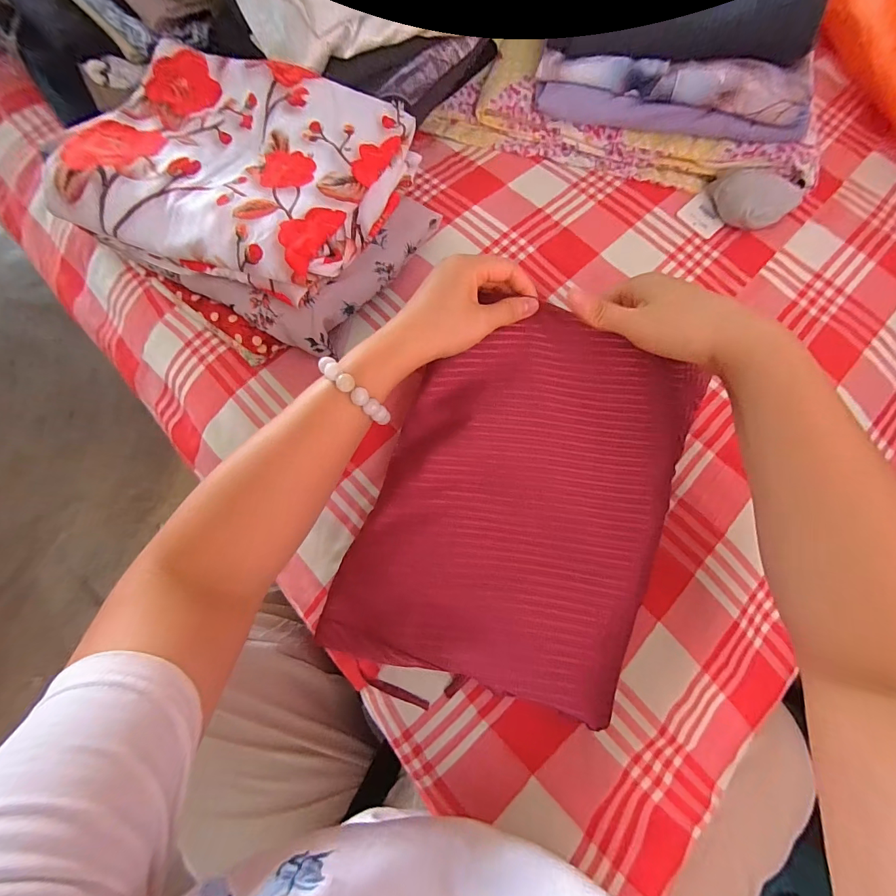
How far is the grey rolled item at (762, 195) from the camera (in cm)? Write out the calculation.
Edges: (706, 191), (806, 191)
Physical span ~ 11.5 cm
Span in pixels = 806 - 706 = 100 px
Focal length ~ 390 px
Distance = focal length * physical span / span in pixels = 390 * 11.5 / 100 = 44.9 cm
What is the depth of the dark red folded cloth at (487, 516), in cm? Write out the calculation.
Edges: (565, 309), (458, 675)
Physical span ~ 30.5 cm
Span in pixels = sqrt((565 - 458)**2 + (675 - 309)**2) = 381 px
Distance = focal length * physical span / span in pixels = 390 * 30.5 / 381 = 31.2 cm
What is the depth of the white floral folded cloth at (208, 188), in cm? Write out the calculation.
Edges: (69, 129), (364, 247)
Physical span ~ 31.5 cm
Span in pixels = sqrt((364 - 69)**2 + (247 - 129)**2) = 318 px
Distance = focal length * physical span / span in pixels = 390 * 31.5 / 318 = 38.6 cm
